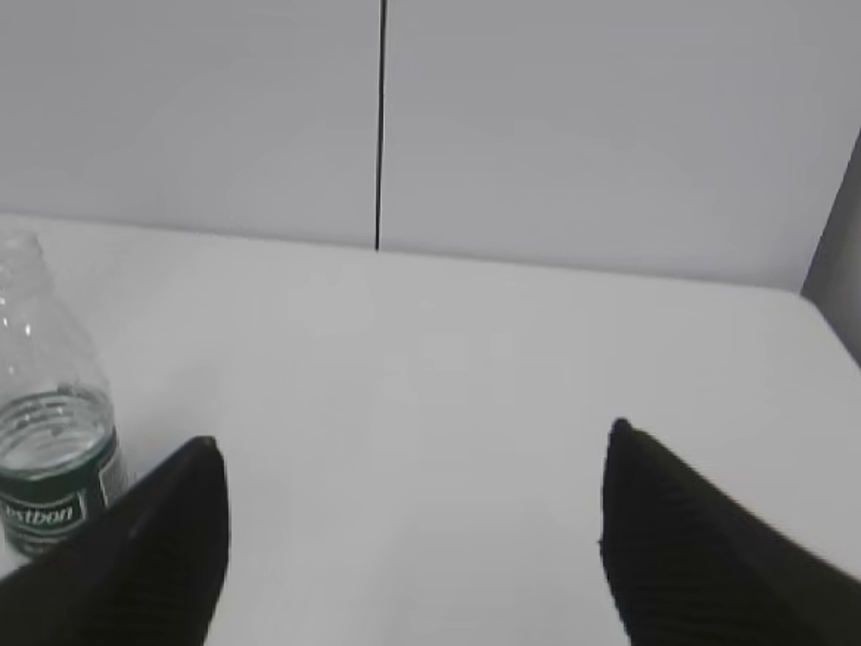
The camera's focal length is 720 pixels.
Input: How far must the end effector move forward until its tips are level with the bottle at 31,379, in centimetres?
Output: Around 16 centimetres
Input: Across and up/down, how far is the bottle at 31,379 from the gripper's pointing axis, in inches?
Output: Left 6 inches, down 3 inches
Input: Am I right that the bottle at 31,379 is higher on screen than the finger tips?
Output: Yes
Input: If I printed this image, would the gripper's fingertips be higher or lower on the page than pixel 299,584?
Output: Higher
